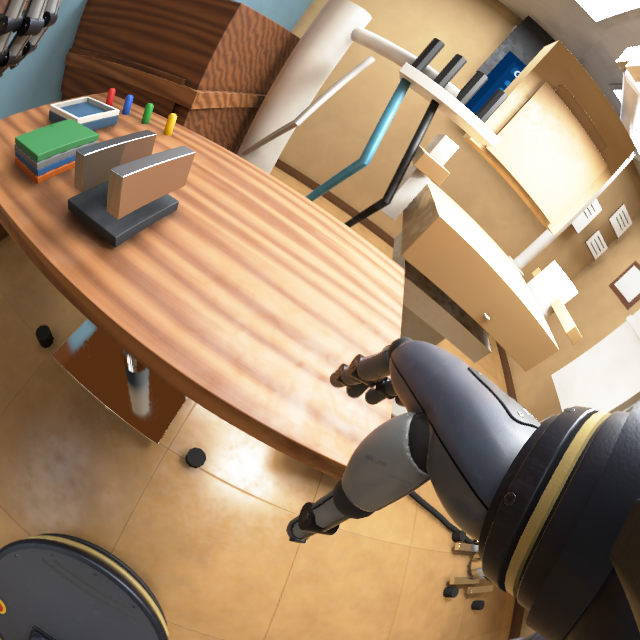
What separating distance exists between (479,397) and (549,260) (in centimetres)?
344.3

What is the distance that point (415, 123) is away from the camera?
2018mm

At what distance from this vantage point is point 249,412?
0.887 ft

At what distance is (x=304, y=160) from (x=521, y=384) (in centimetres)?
327.3

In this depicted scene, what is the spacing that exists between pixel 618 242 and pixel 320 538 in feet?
12.687

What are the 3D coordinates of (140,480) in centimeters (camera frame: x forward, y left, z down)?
(70.1, 60.3, 53.9)

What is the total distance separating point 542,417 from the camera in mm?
1959

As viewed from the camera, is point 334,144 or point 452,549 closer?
point 452,549

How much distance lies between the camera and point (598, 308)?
184.8 cm

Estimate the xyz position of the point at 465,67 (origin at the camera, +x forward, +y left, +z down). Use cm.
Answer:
(151.0, -127.3, -220.9)

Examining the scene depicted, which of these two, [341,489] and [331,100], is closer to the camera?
[341,489]

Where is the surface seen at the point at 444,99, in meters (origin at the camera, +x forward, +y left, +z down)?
(0.610, -0.378, -0.670)

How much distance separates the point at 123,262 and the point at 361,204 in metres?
2.735

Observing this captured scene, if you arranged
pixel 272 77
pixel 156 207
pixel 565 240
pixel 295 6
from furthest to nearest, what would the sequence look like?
pixel 565 240 → pixel 295 6 → pixel 272 77 → pixel 156 207

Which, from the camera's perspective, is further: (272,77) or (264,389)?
(272,77)

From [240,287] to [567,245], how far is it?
3.427 m

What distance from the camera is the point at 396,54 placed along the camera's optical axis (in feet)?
2.082

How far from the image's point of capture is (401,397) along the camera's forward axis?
11.1 centimetres

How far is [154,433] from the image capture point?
748 millimetres

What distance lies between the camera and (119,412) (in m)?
0.716

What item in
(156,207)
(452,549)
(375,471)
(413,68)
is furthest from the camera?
(452,549)

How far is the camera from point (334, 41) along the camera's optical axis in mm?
650

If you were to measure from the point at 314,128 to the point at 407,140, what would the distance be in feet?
2.942
